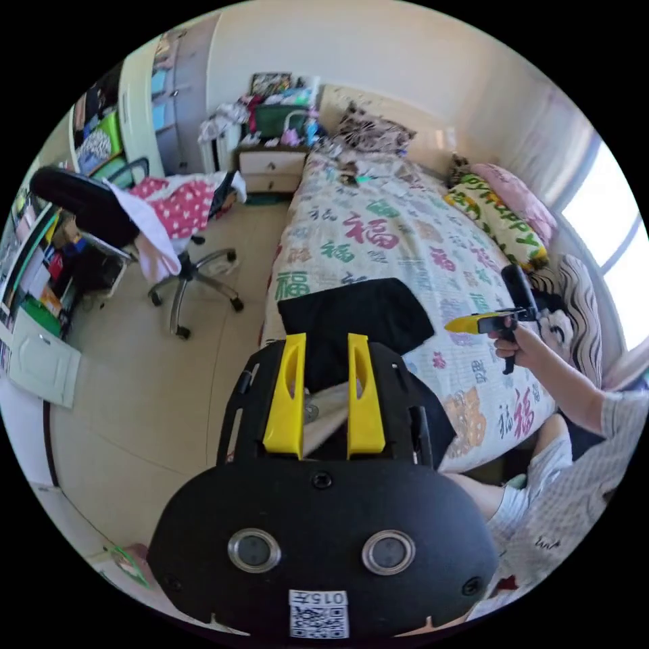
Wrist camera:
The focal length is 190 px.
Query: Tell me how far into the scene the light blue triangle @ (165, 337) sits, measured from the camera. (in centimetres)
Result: I'd need a view that shows the light blue triangle, and this one doesn't.
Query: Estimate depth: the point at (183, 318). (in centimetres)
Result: That's 90.2 cm.
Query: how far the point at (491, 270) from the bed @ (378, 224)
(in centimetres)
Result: Around 68.3 cm.
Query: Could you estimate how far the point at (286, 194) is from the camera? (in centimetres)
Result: Roughly 136.2 cm from the viewpoint.
